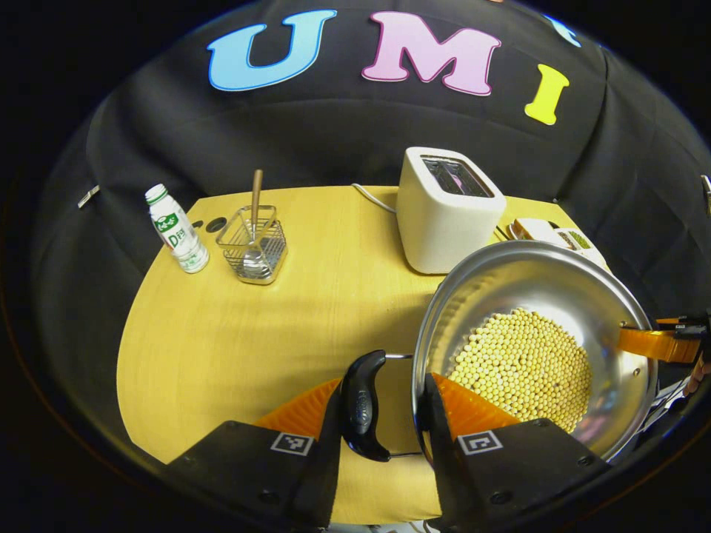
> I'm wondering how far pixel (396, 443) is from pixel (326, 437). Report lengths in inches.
Best guess: 8 inches.
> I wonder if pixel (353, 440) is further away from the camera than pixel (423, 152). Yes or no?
no
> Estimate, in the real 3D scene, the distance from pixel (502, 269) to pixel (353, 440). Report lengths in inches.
Straight line: 8 inches.
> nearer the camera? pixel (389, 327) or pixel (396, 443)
That's pixel (396, 443).
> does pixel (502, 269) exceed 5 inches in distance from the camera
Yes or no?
yes
